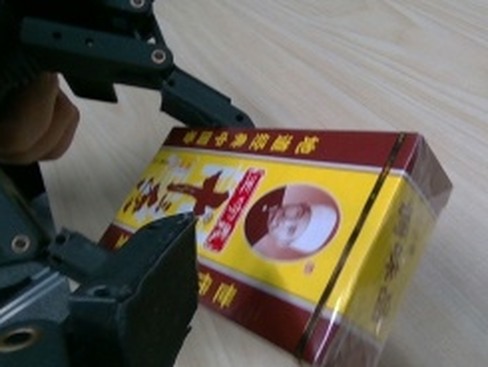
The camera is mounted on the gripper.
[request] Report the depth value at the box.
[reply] approx. 4.4 in
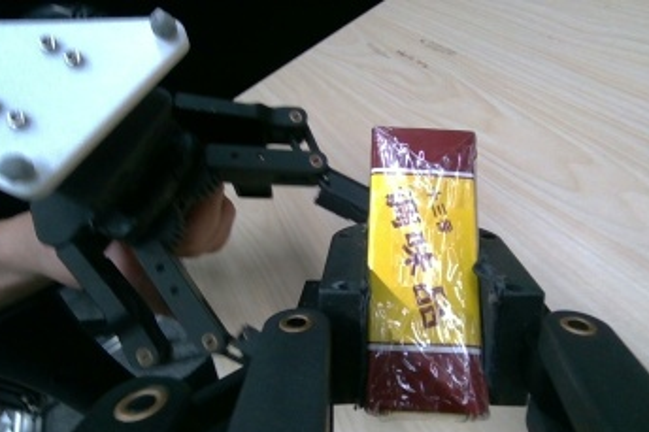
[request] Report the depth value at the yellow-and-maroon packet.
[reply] approx. 3.2 in
